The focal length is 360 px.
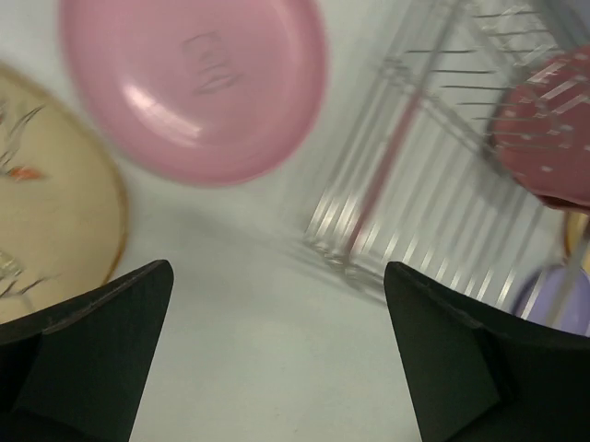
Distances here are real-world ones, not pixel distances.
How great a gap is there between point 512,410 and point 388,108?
0.318 m

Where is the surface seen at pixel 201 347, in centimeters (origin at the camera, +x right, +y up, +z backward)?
(-8.0, -10.8, -32.1)

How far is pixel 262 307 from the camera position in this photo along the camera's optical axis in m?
0.337

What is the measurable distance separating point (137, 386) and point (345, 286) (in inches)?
10.88

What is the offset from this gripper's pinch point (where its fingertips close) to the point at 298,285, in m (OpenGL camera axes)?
(0.012, -0.040, -0.199)

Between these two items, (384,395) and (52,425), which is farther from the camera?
(384,395)

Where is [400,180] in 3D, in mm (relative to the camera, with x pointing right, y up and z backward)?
(112, 48, -369)

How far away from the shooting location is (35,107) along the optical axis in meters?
0.227

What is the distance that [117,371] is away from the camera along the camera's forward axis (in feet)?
0.340

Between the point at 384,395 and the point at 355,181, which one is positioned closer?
the point at 355,181

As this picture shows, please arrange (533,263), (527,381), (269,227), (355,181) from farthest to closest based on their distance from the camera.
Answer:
(533,263) → (355,181) → (269,227) → (527,381)

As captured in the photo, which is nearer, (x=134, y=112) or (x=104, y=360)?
(x=104, y=360)

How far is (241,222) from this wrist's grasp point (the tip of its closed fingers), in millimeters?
166

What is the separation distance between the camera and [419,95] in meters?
0.355

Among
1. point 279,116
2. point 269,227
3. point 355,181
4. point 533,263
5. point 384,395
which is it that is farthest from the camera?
point 533,263

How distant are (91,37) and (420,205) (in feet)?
1.077

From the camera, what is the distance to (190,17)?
255mm

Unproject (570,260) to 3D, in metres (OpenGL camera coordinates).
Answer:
(0.423, -0.051, -0.539)

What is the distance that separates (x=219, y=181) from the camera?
29.3 centimetres

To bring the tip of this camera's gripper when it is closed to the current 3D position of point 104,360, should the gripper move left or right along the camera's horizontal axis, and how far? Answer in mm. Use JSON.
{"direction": "left", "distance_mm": 45}

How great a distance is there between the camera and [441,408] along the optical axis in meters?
0.095

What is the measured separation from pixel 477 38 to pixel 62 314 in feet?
1.424

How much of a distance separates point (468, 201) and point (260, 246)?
0.843ft

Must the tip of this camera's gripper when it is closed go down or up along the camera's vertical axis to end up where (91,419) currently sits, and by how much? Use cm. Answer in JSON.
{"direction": "down", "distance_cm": 3.2}

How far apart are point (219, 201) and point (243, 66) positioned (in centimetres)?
10.8

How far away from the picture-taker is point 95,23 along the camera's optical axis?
235 mm

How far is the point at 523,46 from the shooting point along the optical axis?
399 millimetres
